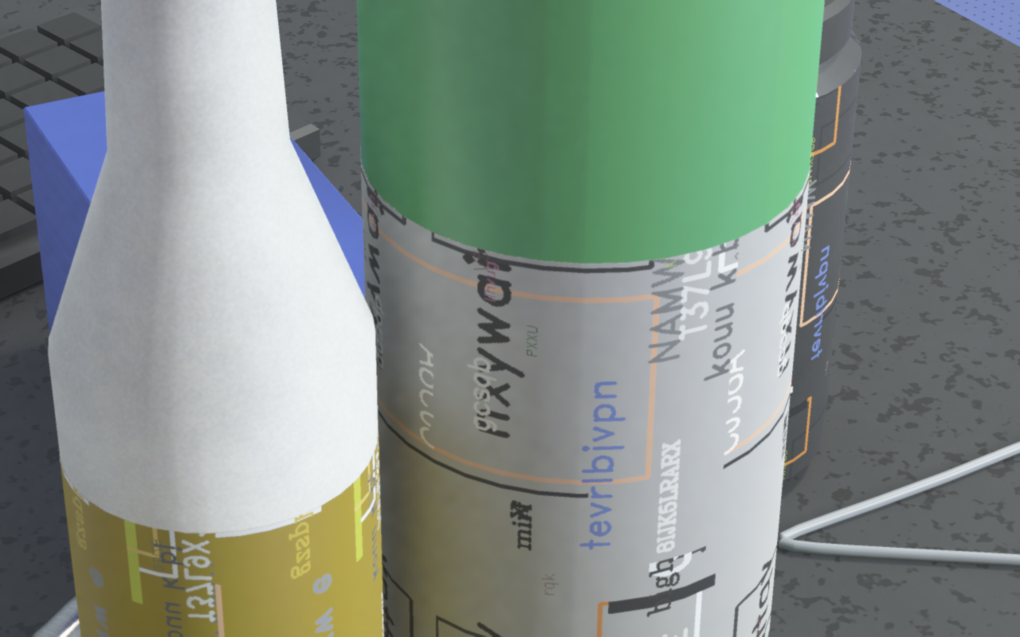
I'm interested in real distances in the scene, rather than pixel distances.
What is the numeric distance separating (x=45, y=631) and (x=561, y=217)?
203 mm

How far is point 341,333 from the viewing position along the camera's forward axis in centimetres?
41.8

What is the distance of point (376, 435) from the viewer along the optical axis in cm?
44.3

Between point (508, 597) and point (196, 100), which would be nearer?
point (196, 100)

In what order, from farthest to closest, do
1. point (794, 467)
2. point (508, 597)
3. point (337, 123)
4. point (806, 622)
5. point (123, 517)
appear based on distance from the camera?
point (337, 123) > point (794, 467) > point (806, 622) > point (508, 597) > point (123, 517)

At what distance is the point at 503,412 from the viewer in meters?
0.442

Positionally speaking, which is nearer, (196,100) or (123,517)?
(196,100)

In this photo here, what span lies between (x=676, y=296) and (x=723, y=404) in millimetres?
31

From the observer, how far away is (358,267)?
0.569m

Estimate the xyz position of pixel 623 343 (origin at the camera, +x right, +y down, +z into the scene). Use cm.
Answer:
(2.1, 0.5, 43.1)

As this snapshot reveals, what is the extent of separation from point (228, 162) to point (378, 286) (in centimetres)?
6.6

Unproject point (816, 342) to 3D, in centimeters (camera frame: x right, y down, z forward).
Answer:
(7.9, 0.6, 60.0)

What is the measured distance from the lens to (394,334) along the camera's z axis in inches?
17.84

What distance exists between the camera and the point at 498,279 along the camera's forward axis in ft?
1.400

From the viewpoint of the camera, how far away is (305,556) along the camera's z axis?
429mm

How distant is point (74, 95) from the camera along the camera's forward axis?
2.545ft

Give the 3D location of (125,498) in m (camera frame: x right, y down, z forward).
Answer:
(-0.069, 0.032, 0.419)

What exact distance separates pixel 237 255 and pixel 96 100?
255 millimetres

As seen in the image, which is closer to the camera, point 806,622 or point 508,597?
point 508,597

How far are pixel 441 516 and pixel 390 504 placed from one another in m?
0.018

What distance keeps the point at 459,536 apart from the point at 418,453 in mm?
19

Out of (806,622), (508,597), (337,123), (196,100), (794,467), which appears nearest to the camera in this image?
(196,100)

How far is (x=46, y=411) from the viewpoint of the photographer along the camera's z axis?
0.651 m
